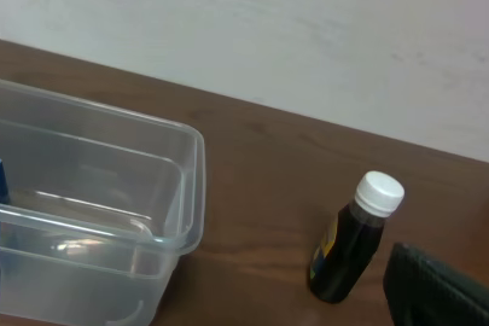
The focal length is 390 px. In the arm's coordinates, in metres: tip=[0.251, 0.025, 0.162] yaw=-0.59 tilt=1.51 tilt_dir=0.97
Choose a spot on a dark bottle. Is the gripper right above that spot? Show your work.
Dark bottle: pixel (348, 245)
Going straight down, the gripper lands: below the image
Offset right in the image ≈ 0.143 m
Offset up in the image ≈ 0.153 m
Image right, in the arm's axes = (cos(yaw), sin(yaw)) = (cos(-0.59), sin(-0.59)) = (0.831, -0.556)
Image up, in the arm's axes = (-sin(yaw), cos(yaw)) = (0.556, 0.831)
Move = offset right × image right + offset up × image up = 0.143 × (0.831, -0.556) + 0.153 × (0.556, 0.831) = (0.204, 0.048) m
Target = tip + move = (0.251, 0.025) + (0.204, 0.048) = (0.455, 0.073) m
Distance to move = √(0.204² + 0.048²) = 0.210 m
Lined up (within 0.02 m)? 0.210 ≥ 0.02, so no
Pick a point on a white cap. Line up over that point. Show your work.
White cap: pixel (380, 190)
Going straight down, the gripper lands: below the image
Offset right in the image ≈ 0.150 m
Offset up in the image ≈ 0.159 m
Image right, in the arm's axes = (cos(yaw), sin(yaw)) = (cos(-0.59), sin(-0.59)) = (0.831, -0.556)
Image up, in the arm's axes = (-sin(yaw), cos(yaw)) = (0.556, 0.831)
Move = offset right × image right + offset up × image up = 0.150 × (0.831, -0.556) + 0.159 × (0.556, 0.831) = (0.213, 0.049) m
Target = tip + move = (0.251, 0.025) + (0.213, 0.049) = (0.464, 0.074) m
Distance to move = √(0.213² + 0.049²) = 0.219 m
Lined up before the move (within 0.02 m)? 0.219 ≥ 0.02, so no
